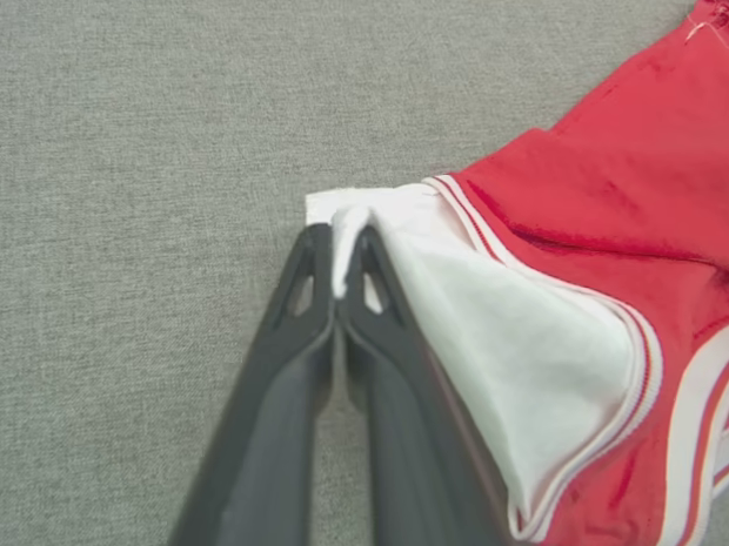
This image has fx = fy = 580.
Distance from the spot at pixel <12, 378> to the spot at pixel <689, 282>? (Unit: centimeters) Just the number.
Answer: 24.5
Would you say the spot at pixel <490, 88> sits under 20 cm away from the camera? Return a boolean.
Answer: false
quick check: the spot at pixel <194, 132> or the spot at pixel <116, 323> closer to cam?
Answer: spot at pixel <116, 323>
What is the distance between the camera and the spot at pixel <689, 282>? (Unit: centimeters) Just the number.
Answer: 23.7
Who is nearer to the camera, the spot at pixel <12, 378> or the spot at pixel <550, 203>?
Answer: spot at pixel <12, 378>
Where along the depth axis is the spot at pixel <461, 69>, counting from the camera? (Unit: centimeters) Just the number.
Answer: 26.8
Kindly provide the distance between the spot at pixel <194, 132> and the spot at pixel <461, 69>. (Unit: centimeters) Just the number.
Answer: 13.0
